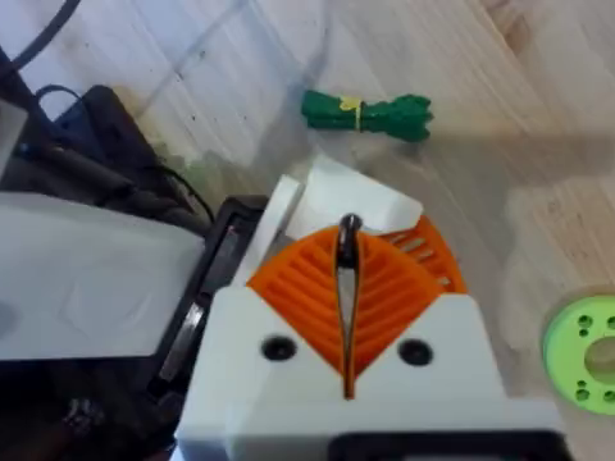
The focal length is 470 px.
What is the true 3D distance from point <8, 261> to point <586, 158> (inches)? Digits only.
Answer:
13.9
How far off is point <151, 261> from whoever took this picture (inches)? Digits only.
Answer:
7.5
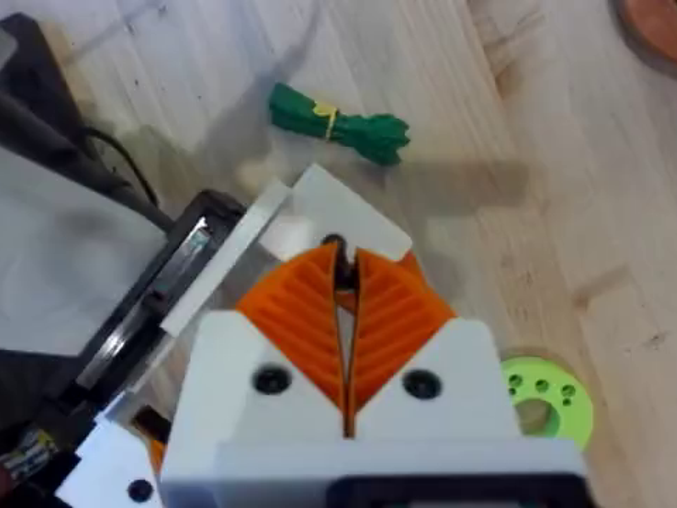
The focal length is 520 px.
What is the true 3D distance from the green vegetable at <340, 120> to point <168, 395> (inches)? Digits only.
Answer:
10.0
How far off is the green vegetable at <340, 120> from whoever took this picture (inches)? Digits only.
Answer:
14.1
